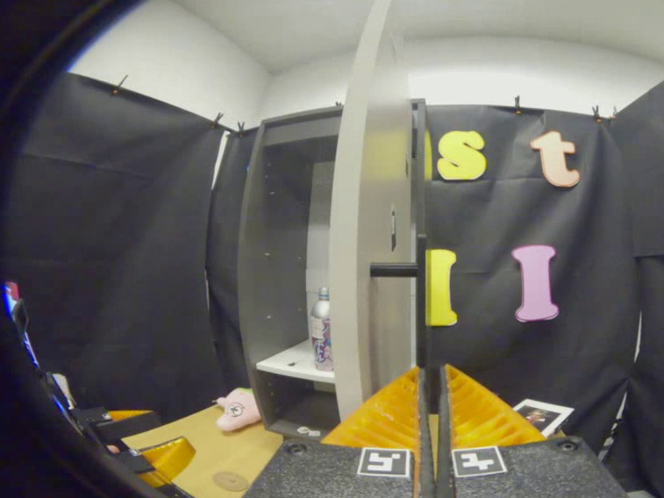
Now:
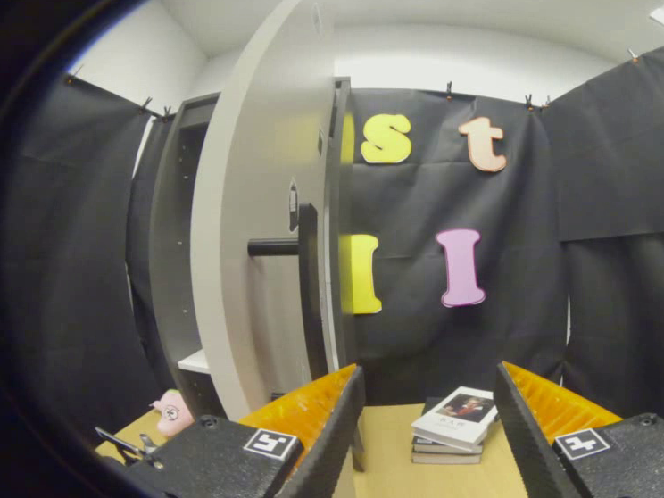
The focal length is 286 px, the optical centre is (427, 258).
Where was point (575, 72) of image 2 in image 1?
[638, 81]
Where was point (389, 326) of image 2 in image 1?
[464, 338]
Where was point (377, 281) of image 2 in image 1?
[454, 295]
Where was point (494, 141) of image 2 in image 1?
[567, 156]
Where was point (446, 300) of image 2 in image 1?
[520, 315]
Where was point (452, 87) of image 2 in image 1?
[520, 101]
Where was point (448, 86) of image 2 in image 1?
[516, 100]
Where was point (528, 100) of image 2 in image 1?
[596, 112]
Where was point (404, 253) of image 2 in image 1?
[481, 268]
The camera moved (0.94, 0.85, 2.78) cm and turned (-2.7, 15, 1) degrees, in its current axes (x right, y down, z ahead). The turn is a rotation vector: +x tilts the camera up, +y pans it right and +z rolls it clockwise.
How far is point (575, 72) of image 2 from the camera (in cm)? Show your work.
Match in image 1: (638, 81)
Lens distortion: too large to triangulate
Depth ~ 106.7 cm
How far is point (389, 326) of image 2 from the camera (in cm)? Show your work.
Match in image 1: (464, 338)
Lens distortion: too large to triangulate
Depth ~ 95.0 cm
